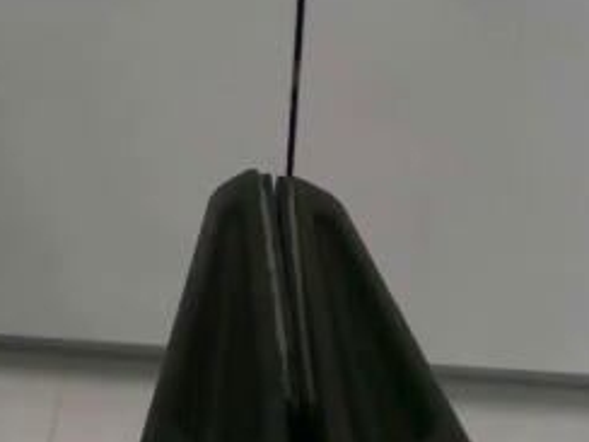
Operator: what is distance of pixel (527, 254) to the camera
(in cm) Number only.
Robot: 60.2
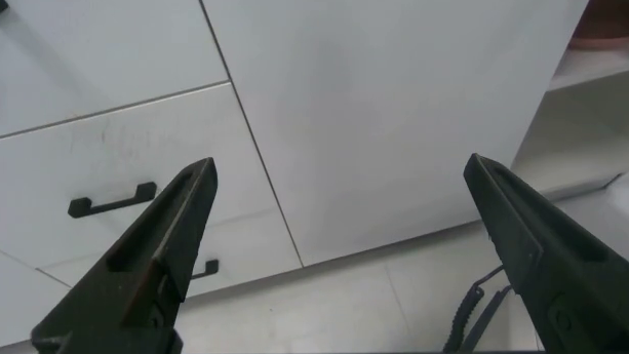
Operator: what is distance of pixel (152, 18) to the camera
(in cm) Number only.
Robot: 27.0
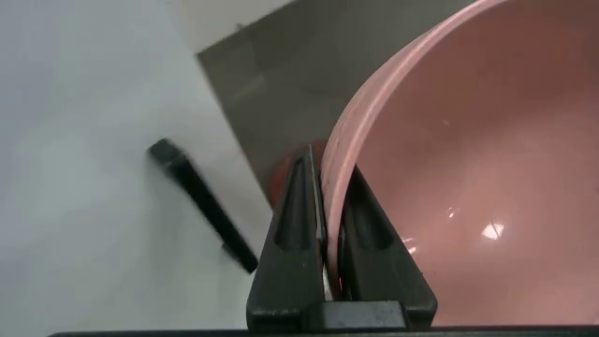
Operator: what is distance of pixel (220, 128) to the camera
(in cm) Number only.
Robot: 18.2
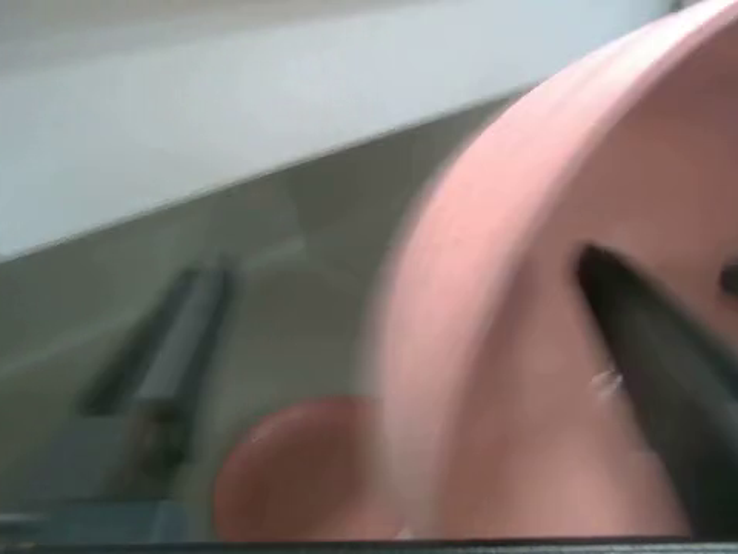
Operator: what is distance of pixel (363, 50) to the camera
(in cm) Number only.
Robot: 18.1
